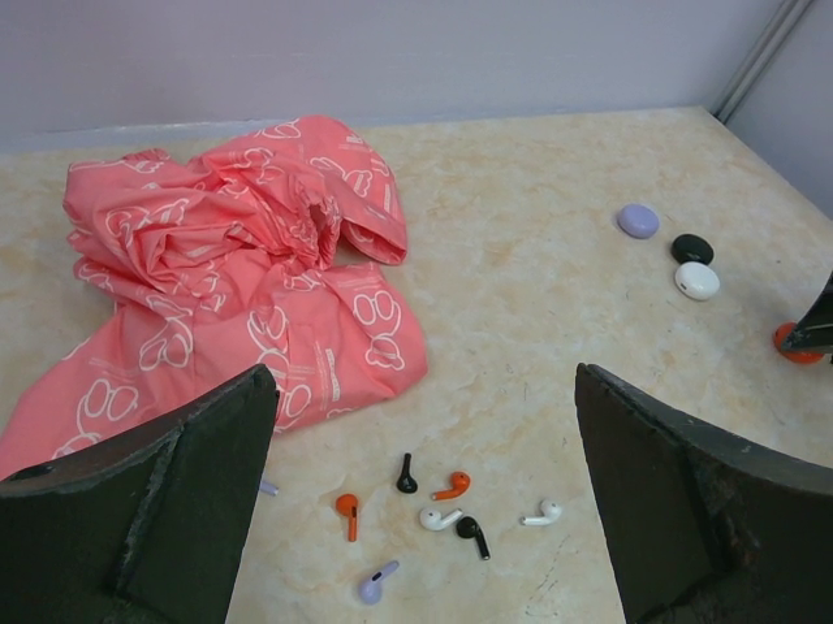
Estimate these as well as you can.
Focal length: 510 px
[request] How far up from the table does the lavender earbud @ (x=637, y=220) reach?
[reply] It's 0.020 m tall.
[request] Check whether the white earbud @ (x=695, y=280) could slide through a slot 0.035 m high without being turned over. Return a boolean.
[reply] true
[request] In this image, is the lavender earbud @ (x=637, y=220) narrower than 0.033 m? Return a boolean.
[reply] false
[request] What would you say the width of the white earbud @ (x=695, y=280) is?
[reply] I'd estimate 0.047 m.
